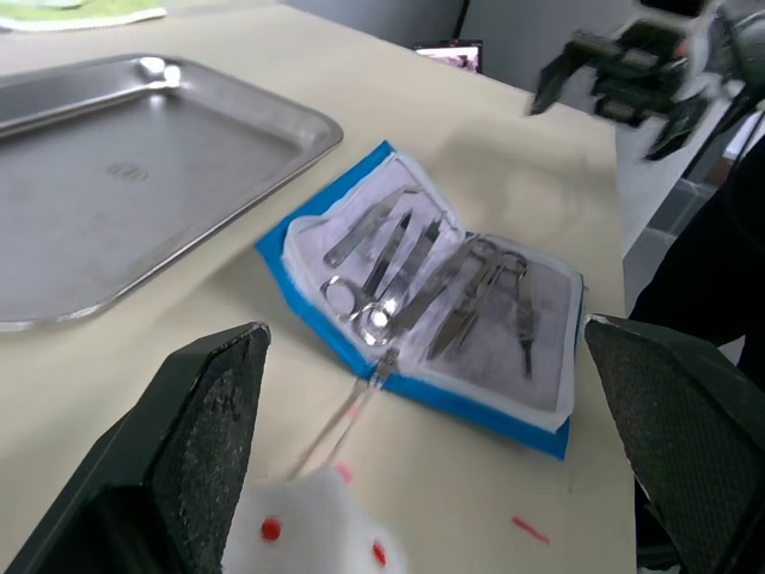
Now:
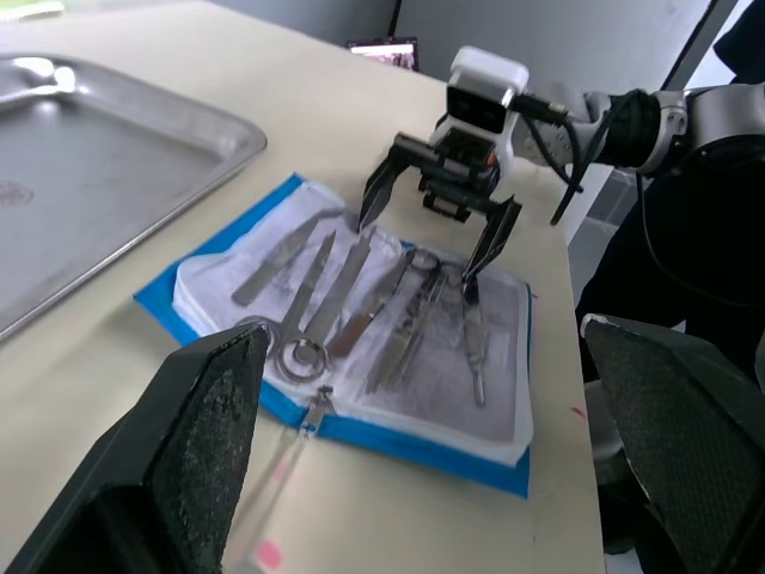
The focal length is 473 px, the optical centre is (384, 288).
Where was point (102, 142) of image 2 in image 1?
[200, 131]
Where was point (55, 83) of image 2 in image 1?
[164, 79]
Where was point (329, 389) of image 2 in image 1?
[396, 351]
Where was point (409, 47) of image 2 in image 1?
[474, 49]
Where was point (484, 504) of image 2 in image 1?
[527, 459]
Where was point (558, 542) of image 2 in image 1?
[592, 499]
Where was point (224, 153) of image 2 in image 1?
[303, 145]
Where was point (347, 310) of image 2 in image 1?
[414, 286]
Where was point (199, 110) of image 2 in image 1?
[283, 105]
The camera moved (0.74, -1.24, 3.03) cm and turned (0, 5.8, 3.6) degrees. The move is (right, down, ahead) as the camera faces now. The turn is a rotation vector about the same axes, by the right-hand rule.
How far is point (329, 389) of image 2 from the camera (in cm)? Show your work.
Same point in image 1: (396, 351)
Lens distortion: small
Without the rotation = (396, 351) rotated by (0, -5.8, -3.6) degrees = (352, 352)
Parallax in y = 352 - 389 = -37 px
Pixels from centre = 352 - 288 = 64 px
Depth = (focal length · move down - pixels from centre · move ahead) / parallax = (473 · (-1.24) - 64 · 3.03) / (-37) = (-586.52 - 193.92) / (-37) = -780.44 / (-37) = 21.1 cm
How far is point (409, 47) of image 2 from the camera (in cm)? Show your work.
Same point in image 1: (474, 49)
Lens distortion: small
Without the rotation = (474, 49) rotated by (0, -5.8, -3.6) degrees = (410, 48)
Parallax in x = 410 - 409 = 1 px, too small to triangulate
Depth ≈ 113.1 cm
